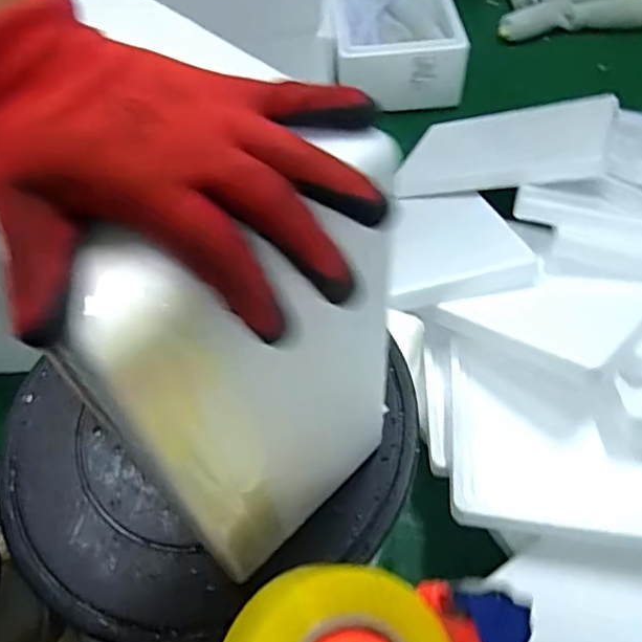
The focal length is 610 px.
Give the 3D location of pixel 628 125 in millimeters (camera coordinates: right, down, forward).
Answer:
(549, -350, 1066)

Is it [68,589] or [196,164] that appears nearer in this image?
[196,164]

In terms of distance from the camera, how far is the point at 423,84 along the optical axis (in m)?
1.230

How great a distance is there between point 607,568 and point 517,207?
1.543 ft

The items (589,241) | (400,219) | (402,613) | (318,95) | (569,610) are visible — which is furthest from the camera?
(400,219)

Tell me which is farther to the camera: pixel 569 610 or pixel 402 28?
pixel 402 28

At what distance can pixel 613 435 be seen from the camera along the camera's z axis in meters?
0.727

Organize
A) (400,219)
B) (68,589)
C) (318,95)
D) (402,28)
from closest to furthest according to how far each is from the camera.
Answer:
(318,95) → (68,589) → (400,219) → (402,28)

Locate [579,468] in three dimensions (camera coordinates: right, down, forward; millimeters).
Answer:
(320, 181, 764)

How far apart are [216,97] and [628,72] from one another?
4.793 feet

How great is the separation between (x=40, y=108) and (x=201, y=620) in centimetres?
40.6

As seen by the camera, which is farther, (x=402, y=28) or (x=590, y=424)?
(x=402, y=28)

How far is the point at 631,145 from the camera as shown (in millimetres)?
1018

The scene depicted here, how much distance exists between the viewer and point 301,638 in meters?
0.324

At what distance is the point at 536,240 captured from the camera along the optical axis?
3.047ft

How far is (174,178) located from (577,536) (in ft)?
2.009

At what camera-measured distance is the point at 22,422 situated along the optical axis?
23.12 inches

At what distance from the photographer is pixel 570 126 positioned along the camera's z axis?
101.9 cm

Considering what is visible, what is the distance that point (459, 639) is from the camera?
36.4 centimetres

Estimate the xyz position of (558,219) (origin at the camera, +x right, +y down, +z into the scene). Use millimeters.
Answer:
(330, -142, 839)

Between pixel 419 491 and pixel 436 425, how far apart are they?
0.135 metres

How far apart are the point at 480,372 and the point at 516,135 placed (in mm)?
493

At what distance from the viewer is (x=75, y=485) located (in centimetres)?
55.4
